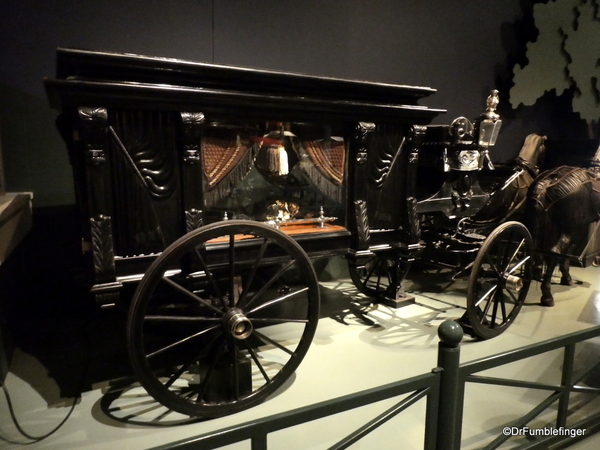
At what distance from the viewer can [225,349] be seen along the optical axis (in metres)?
2.45

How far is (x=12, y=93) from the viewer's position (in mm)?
3193

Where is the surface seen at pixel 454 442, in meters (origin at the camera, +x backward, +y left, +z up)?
(-1.71, -0.59, -0.83)

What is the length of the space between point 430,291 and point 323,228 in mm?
1841

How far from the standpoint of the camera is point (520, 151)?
5.94 m

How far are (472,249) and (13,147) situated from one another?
3.50m

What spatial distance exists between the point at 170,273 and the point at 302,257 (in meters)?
0.67

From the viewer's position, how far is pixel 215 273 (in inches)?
104

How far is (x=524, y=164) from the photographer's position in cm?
484

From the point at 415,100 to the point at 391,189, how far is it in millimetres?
618

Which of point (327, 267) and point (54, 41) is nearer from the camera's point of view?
point (54, 41)

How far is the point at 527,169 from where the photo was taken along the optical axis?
189 inches

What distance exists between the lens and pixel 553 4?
5766 millimetres

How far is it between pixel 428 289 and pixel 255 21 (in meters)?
2.92

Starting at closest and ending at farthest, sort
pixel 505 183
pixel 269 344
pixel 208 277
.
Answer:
pixel 208 277
pixel 269 344
pixel 505 183

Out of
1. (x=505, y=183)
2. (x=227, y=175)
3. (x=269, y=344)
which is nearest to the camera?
(x=227, y=175)

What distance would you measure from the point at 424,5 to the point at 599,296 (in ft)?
11.4

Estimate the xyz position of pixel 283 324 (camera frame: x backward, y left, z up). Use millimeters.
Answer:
(-3410, 125, -753)

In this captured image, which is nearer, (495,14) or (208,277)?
(208,277)

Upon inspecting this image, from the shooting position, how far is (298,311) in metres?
3.72

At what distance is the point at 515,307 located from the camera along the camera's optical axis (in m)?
3.34

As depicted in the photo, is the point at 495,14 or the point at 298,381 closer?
the point at 298,381

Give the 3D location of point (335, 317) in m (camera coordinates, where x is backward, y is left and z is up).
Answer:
(-3.51, -0.28, -0.72)
